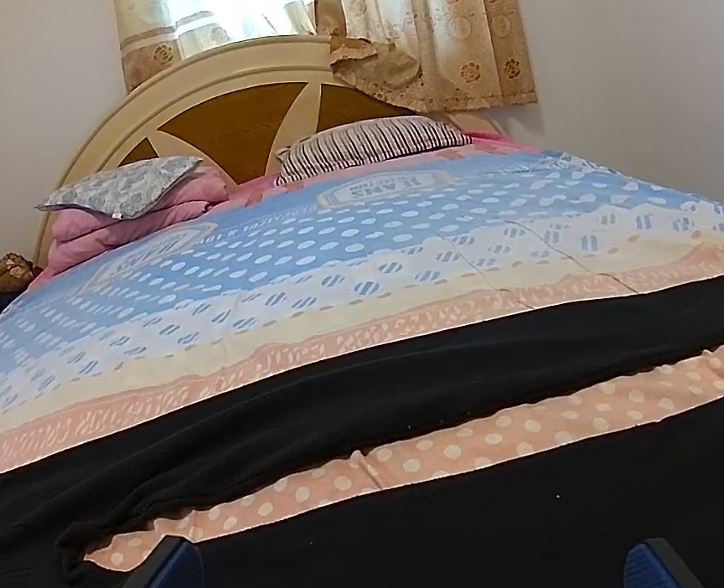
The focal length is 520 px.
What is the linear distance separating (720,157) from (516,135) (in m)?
0.812

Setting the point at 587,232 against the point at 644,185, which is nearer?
the point at 587,232

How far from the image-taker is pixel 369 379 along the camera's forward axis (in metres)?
0.331

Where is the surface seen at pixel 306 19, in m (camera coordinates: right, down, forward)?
(-0.219, -1.011, 1.687)

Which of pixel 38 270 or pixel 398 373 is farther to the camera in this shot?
pixel 38 270

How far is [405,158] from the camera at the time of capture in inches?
58.04

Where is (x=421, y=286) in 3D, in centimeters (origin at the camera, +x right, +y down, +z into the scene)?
(6.2, -0.9, 54.2)

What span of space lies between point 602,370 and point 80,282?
1.135m

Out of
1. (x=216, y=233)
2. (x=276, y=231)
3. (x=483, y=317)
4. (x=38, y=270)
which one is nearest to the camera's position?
(x=483, y=317)

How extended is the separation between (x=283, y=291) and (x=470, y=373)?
0.352 meters

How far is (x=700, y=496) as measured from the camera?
183 mm

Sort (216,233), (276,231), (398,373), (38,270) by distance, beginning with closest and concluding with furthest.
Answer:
(398,373) < (276,231) < (216,233) < (38,270)

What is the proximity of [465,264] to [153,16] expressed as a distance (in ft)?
5.551

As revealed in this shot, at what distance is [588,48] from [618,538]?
6.931 ft

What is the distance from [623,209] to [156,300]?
0.695 m

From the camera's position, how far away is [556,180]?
0.887m

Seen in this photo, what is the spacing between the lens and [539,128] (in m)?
1.926

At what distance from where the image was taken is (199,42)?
1661mm

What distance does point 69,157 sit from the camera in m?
1.707

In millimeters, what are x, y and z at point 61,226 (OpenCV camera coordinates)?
(-889, -237, 1340)

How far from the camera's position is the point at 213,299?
0.671 metres

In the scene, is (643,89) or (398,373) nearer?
(398,373)

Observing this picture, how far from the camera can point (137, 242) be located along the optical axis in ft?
4.254
